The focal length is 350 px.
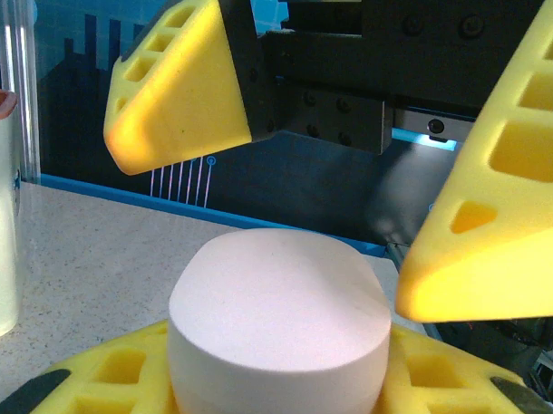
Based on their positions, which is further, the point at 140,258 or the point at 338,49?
the point at 140,258

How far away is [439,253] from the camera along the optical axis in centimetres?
5.2

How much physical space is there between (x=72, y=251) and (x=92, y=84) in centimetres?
33.9

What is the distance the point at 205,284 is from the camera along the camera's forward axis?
0.063 m

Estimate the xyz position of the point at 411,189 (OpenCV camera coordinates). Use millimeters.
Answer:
(250, -32, 657)

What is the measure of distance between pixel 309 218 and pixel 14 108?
0.505 metres

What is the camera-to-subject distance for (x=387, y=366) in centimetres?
6.4

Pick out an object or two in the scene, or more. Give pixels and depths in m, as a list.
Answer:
- pale pink oval charging case [278, 308]: 0.056 m

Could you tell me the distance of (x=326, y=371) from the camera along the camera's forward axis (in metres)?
0.047

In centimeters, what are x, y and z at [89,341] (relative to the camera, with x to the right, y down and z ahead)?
(-17.7, 12.8, 32.9)

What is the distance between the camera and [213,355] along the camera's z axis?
48mm

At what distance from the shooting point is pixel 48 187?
2.060 feet

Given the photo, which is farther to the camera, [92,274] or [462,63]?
[92,274]

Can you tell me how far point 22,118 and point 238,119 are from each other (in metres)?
0.690

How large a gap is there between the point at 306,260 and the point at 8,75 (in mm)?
758

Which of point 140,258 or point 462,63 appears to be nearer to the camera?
point 462,63

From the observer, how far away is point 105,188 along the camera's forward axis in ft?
2.286

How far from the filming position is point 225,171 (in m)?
0.675
